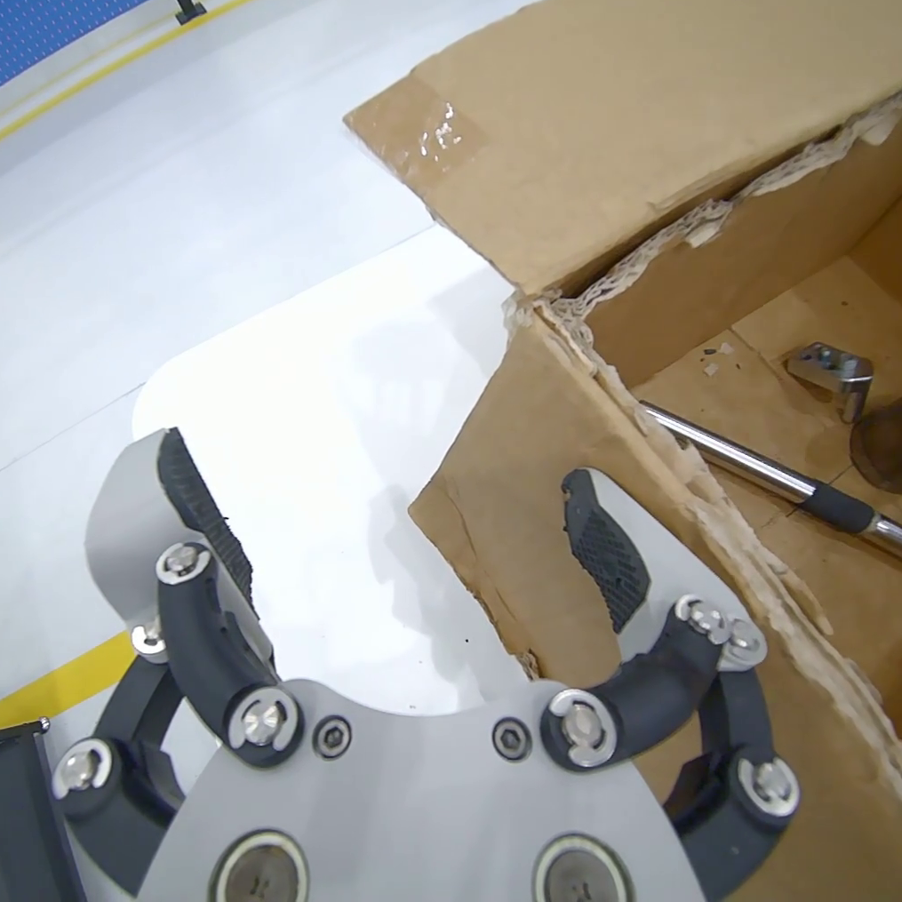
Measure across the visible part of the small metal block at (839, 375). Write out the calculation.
Actual span ≈ 4.5 cm
Edges: (805, 346), (866, 398)
Span in the image = sqrt((866 - 805)^2 + (398 - 346)^2) = 80 px
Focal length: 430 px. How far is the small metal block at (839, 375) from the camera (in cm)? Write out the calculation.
Depth = focal length * actual span / span in the image = 430 * 4.5 / 80 = 24.2 cm
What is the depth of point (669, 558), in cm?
9.1
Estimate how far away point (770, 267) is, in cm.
21.3
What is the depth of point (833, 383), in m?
0.237
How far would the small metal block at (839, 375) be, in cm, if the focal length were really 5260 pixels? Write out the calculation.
Depth = focal length * actual span / span in the image = 5260 * 4.5 / 80 = 295.9 cm
